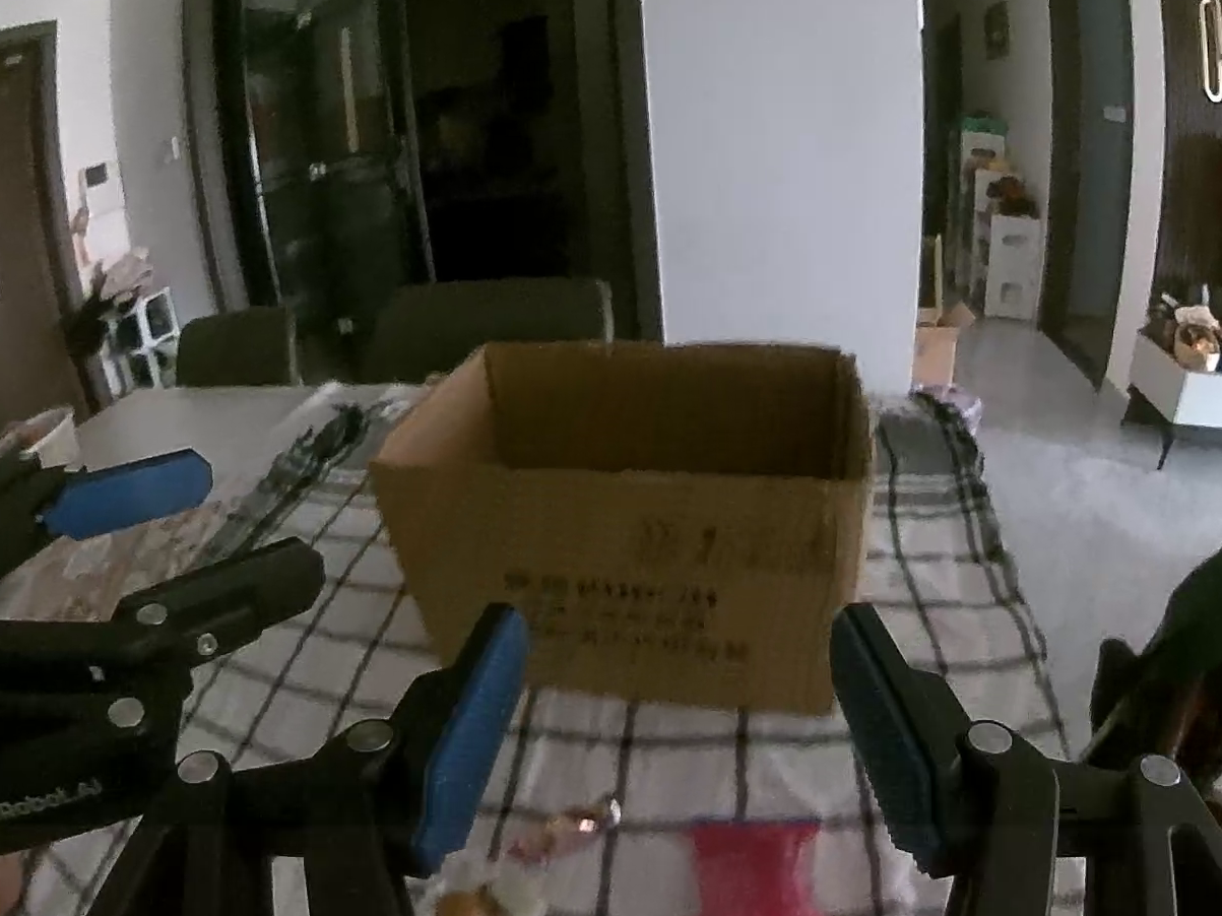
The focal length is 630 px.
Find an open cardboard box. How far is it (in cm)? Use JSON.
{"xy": [639, 527], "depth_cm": 25.4}
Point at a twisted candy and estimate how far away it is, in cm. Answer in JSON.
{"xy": [567, 827], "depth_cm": 23.8}
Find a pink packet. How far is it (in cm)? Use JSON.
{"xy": [757, 893], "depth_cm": 20.4}
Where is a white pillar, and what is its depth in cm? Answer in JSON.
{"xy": [771, 101], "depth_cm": 117.7}
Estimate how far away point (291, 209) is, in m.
1.610
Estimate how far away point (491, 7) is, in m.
1.309
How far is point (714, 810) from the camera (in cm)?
25.9
